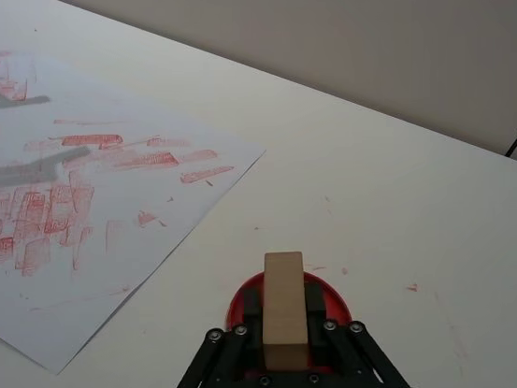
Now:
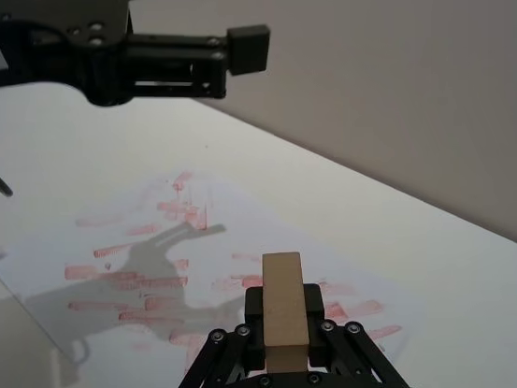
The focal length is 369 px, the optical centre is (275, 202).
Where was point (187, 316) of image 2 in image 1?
out of view
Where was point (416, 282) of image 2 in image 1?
[256, 135]
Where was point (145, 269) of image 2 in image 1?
out of view
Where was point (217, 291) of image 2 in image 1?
[30, 150]
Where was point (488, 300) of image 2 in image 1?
[325, 145]
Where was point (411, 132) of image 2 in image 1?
[255, 1]
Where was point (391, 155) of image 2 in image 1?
[241, 31]
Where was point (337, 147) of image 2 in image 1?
[188, 30]
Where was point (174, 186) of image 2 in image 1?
out of view
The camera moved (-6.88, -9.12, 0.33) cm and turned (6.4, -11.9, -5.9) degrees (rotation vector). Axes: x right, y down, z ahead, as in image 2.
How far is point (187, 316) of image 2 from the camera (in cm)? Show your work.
Same point in image 1: out of view, so can't triangulate
Estimated depth: about 27.4 cm
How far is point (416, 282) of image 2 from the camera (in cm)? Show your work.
Same point in image 1: (256, 135)
Lens distortion: small
Corrected for the turn = (256, 135) rotated by (-6.4, 11.9, 5.9) degrees = (338, 179)
Parallax in y = 179 - 282 = -103 px
Pixels from centre = 179 - 202 = -23 px
Depth = (focal length * move down - pixels from centre * move ahead) / parallax = (369 * (-9.12) - (-23) * 0.33) / (-103) = (-3365.28 - (-7.59)) / (-103) = -3357.69 / (-103) = 32.6 cm
